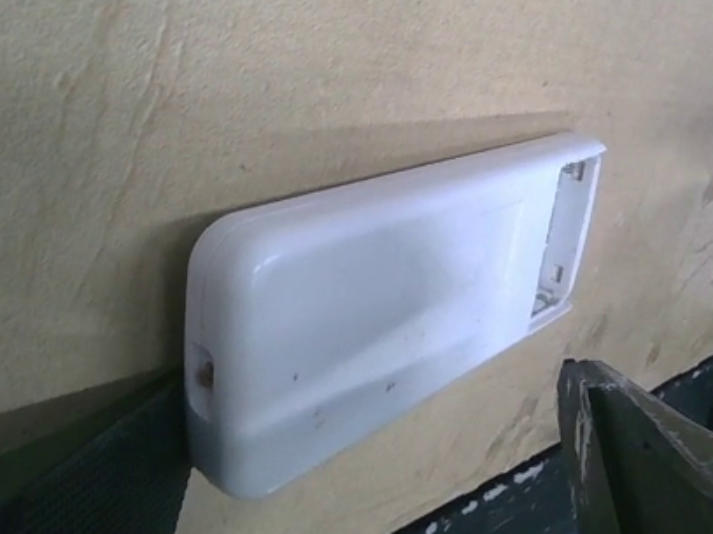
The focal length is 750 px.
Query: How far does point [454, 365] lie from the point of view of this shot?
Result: about 18.0 cm
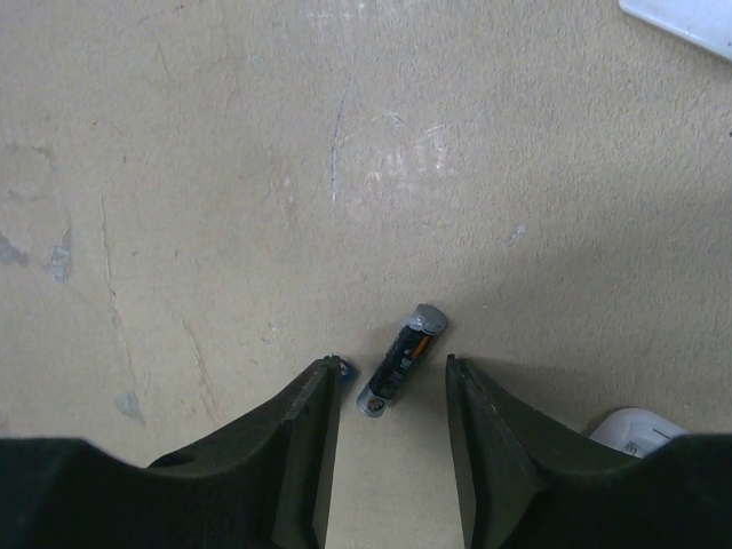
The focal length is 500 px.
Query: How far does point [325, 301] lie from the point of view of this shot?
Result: about 16.6 cm
